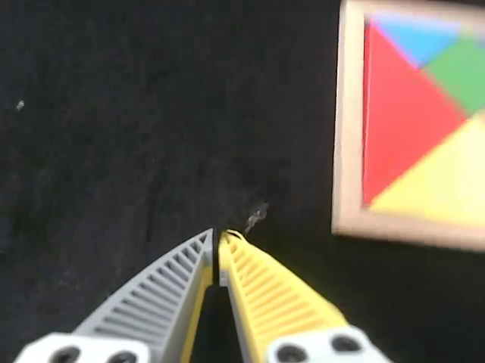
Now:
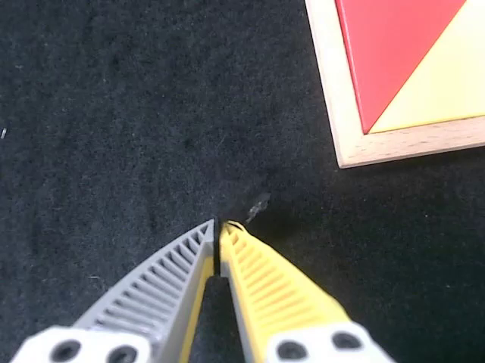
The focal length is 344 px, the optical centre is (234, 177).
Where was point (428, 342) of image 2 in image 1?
out of view
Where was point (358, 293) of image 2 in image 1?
hidden
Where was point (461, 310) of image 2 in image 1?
out of view
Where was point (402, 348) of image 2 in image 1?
out of view
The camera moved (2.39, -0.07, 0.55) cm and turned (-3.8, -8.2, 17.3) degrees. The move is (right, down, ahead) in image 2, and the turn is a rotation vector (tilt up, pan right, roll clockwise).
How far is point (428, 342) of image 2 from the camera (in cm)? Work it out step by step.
In image 1: out of view, so can't triangulate
Estimated depth ≈ 12.3 cm
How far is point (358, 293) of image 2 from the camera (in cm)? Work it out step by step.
In image 1: hidden, so can't triangulate
Estimated depth ≈ 12.8 cm
